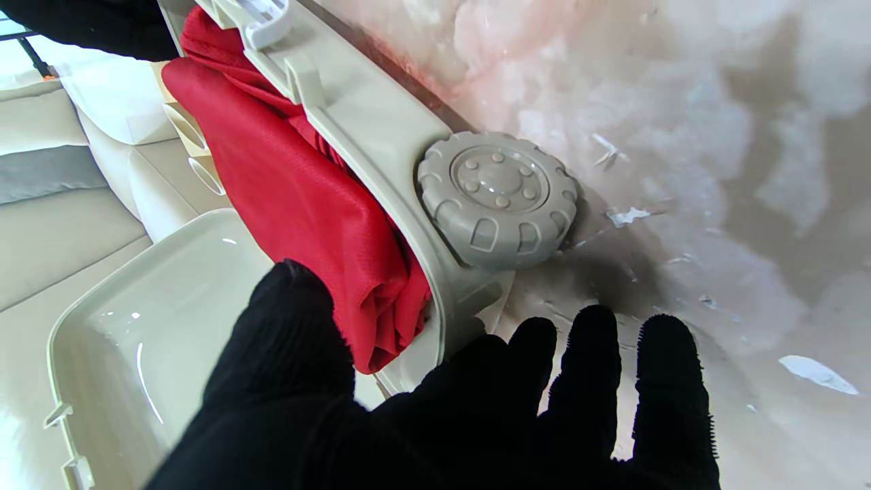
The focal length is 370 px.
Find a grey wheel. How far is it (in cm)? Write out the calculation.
Position in the image: (497, 188)
Edge pixels: (421, 199), (575, 203)
Size in pixels = sqrt((575 - 421)^2 + (203 - 199)^2) = 154 px
Physical size ≈ 5.1 cm
Depth = focal length * physical size / size in pixels = 370 * 5.1 / 154 = 12.3 cm
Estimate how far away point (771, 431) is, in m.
0.127
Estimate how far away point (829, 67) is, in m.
0.078
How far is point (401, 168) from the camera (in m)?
0.121
